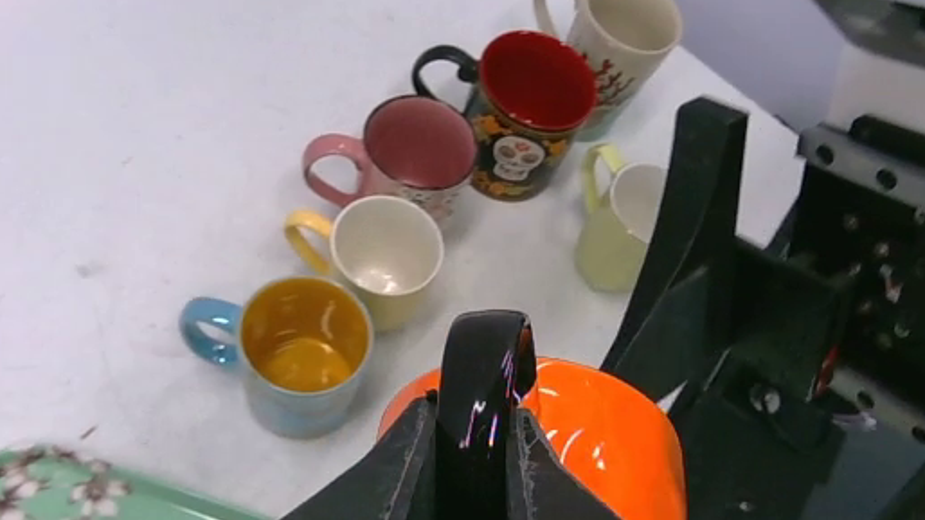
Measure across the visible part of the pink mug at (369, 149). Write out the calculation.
True size ≈ 11.7 cm
Edge pixels: (314, 139), (472, 168)
Apparent size = √((472 − 314)² + (168 − 139)²) = 161 px
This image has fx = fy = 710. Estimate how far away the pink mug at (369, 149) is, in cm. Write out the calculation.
Depth = focal length × true size / apparent size = 710 × 11.7 / 161 = 51.6 cm
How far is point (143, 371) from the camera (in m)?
0.522
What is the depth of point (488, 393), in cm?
13.7
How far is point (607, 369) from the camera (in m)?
0.238
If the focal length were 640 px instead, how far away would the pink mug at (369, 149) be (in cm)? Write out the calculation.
Depth = focal length × true size / apparent size = 640 × 11.7 / 161 = 46.5 cm
